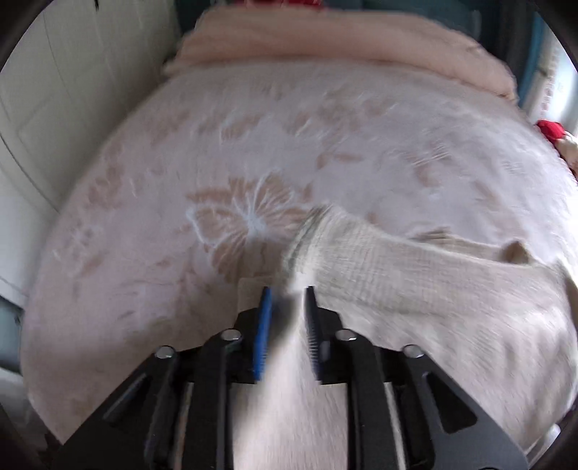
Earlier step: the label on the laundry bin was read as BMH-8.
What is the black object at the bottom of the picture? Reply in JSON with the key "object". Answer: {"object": "robot gripper"}
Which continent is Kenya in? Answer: Kenya is in Africa.
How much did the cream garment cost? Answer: Can't tell from the photo.
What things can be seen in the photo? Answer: A bed with a floral cover, a cream garment, a pillow, black gripper fingers
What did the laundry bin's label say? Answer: BMH-8
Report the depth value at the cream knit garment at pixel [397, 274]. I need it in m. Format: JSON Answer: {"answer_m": 0.165}
